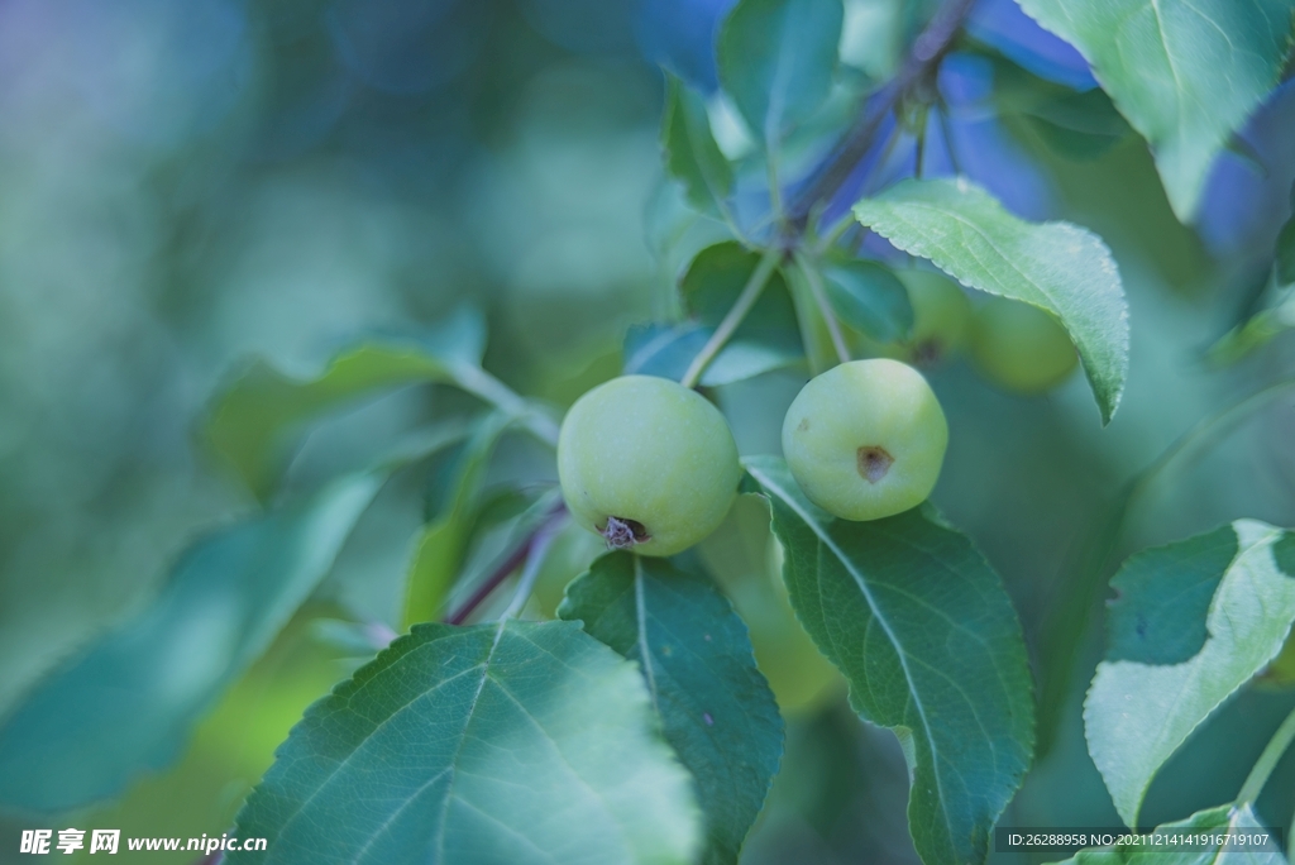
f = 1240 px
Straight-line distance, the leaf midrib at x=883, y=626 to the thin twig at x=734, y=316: 4.7 centimetres.
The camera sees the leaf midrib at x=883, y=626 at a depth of 15.2 centimetres.
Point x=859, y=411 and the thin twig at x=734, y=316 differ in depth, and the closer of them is point x=859, y=411.
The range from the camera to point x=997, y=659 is 15.2 centimetres.
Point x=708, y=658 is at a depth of 15.2 centimetres.
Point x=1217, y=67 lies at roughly 13.4 centimetres from the camera.
